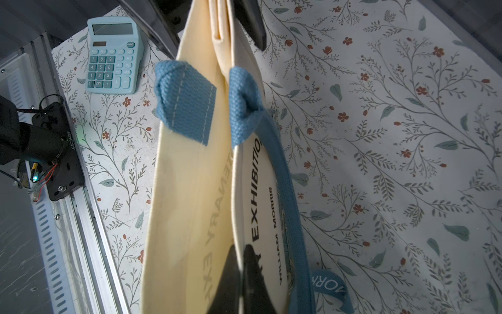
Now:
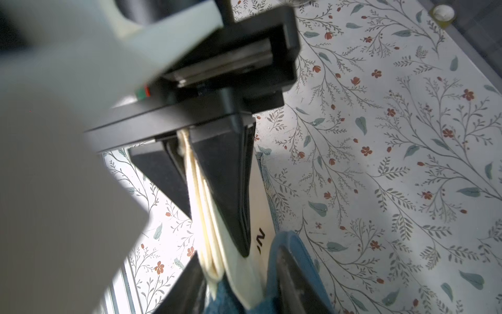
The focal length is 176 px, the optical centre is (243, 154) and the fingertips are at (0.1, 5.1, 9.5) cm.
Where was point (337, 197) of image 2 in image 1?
[318, 165]
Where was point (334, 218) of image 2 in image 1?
[316, 186]
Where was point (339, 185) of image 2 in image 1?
[318, 153]
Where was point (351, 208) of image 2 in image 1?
[332, 175]
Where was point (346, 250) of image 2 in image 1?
[330, 217]
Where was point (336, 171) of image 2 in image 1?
[314, 140]
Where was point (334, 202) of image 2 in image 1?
[314, 171]
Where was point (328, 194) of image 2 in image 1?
[308, 163]
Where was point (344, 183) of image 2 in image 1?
[323, 151]
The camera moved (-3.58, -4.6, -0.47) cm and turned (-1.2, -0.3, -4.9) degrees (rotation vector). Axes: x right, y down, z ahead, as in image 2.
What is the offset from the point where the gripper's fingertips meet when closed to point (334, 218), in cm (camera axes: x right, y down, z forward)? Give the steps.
Same point in image 1: (316, 186)
Lens distortion: small, but non-square pixels can throw off triangulation
Estimated depth ≈ 29.3 cm
Right of the camera ≈ 15.2 cm
Down from the camera ≈ 10.0 cm
Offset = (right, down, depth) − fingertips = (15.2, 10.0, 29.3) − (0.1, 5.1, 9.5) = (15.1, 4.9, 19.8) cm
Between the fingers? no
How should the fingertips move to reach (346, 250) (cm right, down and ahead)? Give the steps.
Same point in image 1: (330, 217)
Lens distortion: small, but non-square pixels can throw off triangulation
Estimated depth ≈ 28.3 cm
Right of the camera ≈ 16.7 cm
Down from the camera ≈ 14.4 cm
Offset = (right, down, depth) − fingertips = (16.7, 14.4, 28.3) − (0.1, 5.1, 9.5) = (16.6, 9.3, 18.8) cm
Between the fingers? no
